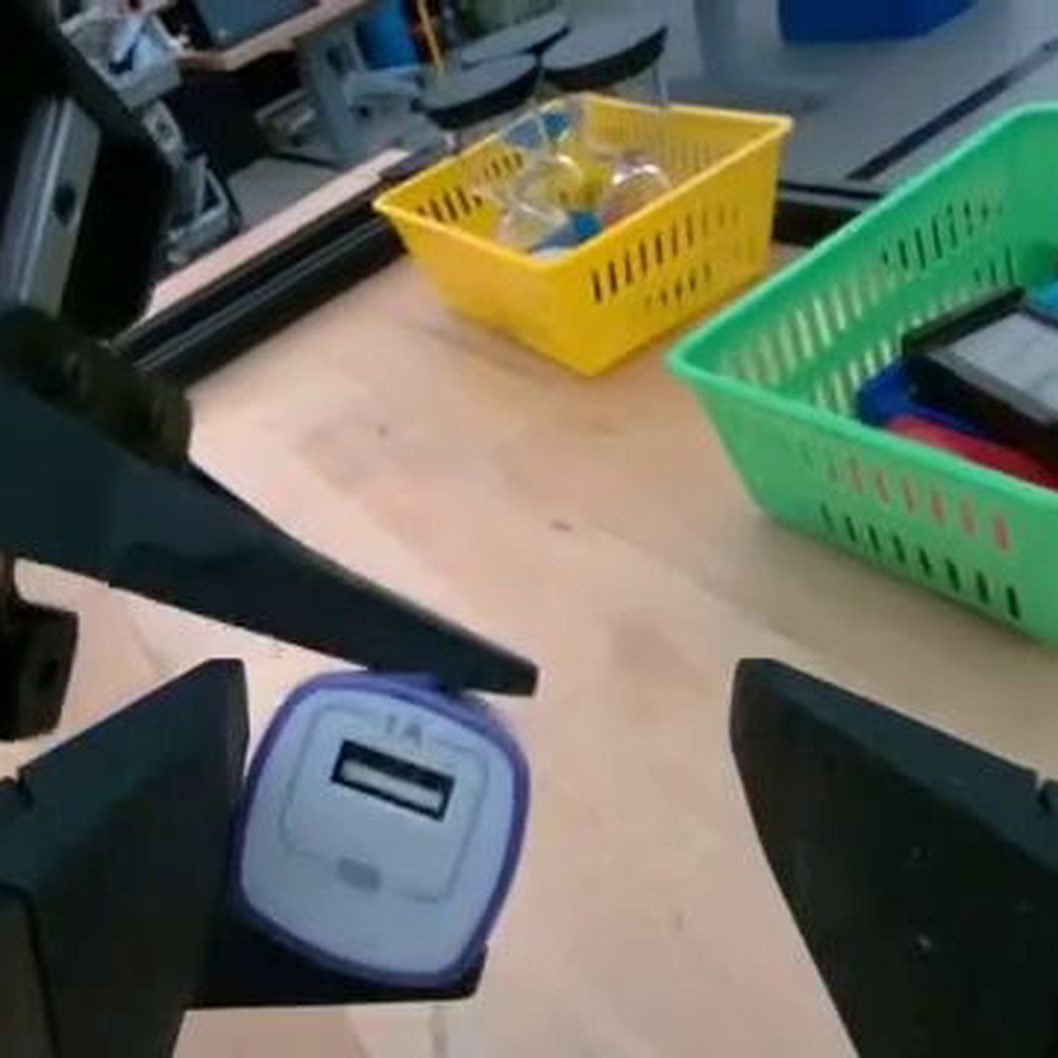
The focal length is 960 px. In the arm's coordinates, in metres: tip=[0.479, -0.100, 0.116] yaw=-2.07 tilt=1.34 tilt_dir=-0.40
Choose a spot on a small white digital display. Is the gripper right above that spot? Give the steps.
Small white digital display: at (1015, 351)
Where the gripper would land: (488, 701)
Error right in the image ≈ 0.127 m
Error up in the image ≈ 0.150 m
Image right, in the arm's axes = (cos(yaw), sin(yaw)) = (cos(-2.07), sin(-2.07)) = (-0.479, -0.878)
Image up, in the arm's axes = (-sin(yaw), cos(yaw)) = (0.878, -0.479)
Move = error right × image right + error up × image up = 0.127 × (-0.479, -0.878) + 0.150 × (0.878, -0.479) = (0.071, -0.183) m
Goal = tip + move = (0.479, -0.100) + (0.071, -0.183) = (0.550, -0.283) m
Distance to move = √(0.071² + (-0.183)²) = 0.196 m
Lined up (within 0.02 m)? 0.196 ≥ 0.02, so no
